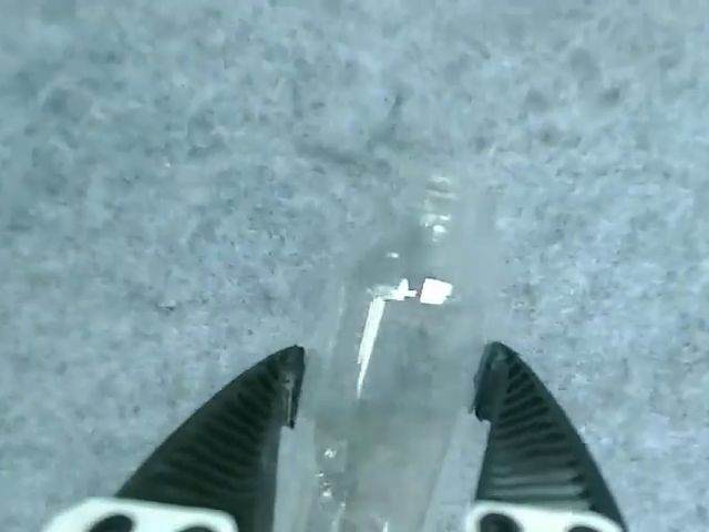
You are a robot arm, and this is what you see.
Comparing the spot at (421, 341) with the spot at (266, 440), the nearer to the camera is the spot at (266, 440).
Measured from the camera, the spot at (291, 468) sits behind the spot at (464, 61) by 3.6 centimetres.
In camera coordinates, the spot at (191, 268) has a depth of 13.5 centimetres.
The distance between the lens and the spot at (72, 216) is 13.0 centimetres.
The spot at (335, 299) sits 13.8 centimetres from the camera.
